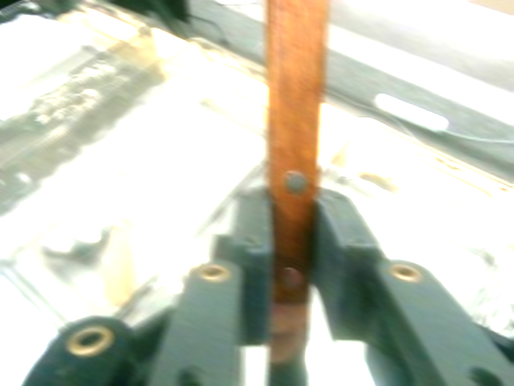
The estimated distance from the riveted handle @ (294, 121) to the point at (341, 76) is 161.5 cm.
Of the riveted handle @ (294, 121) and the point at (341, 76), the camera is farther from the point at (341, 76).
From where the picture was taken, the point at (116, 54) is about 34.8 cm away.
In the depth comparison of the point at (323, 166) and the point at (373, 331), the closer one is the point at (373, 331).
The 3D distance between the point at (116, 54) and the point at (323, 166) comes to 24.1 cm.
